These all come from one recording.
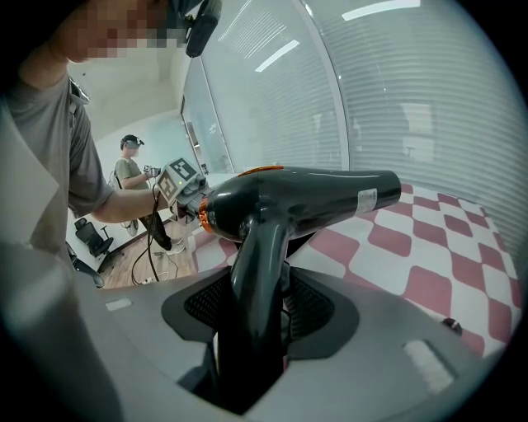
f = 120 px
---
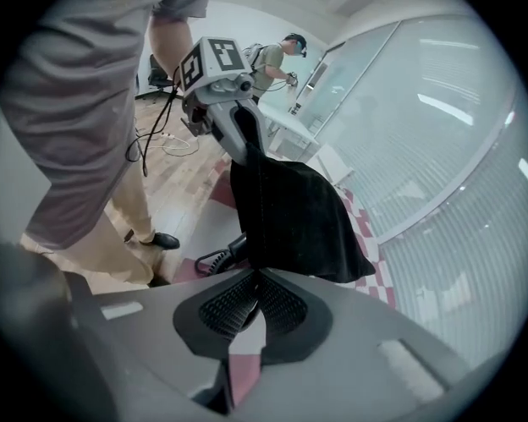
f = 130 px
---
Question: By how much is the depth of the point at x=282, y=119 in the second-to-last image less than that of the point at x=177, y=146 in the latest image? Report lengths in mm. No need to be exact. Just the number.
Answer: 703

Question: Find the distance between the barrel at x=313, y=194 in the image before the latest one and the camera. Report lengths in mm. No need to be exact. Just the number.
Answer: 103

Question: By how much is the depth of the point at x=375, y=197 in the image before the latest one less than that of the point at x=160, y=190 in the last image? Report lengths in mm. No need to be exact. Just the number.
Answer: 792

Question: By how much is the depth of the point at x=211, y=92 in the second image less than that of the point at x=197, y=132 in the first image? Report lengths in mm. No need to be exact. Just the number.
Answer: 1612

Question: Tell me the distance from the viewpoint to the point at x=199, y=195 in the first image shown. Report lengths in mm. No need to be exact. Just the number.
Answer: 269

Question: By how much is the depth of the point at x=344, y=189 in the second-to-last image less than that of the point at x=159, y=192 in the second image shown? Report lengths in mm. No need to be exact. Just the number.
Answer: 779

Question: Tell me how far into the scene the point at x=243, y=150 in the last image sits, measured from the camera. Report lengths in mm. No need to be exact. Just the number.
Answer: 162

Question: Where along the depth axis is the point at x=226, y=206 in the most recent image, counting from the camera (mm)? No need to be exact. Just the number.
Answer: 180

